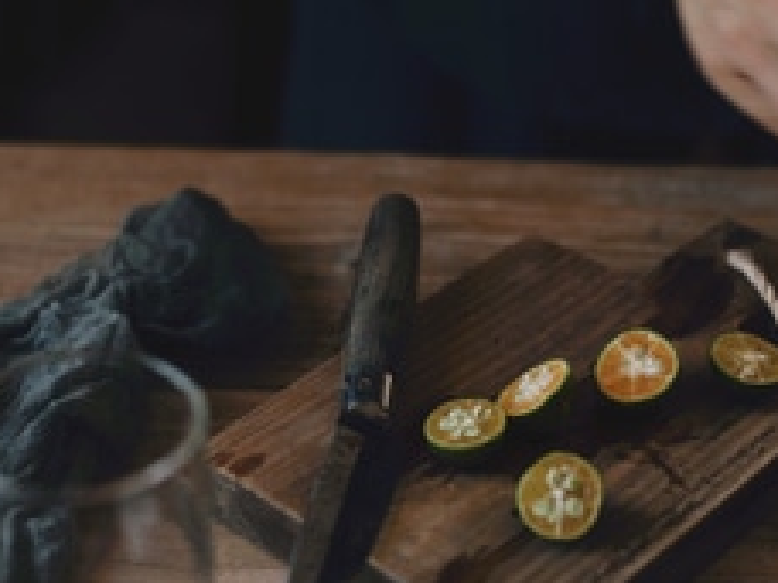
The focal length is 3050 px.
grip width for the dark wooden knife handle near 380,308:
21 mm.
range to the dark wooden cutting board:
1043 mm.
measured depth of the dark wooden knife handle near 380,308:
1082 mm.
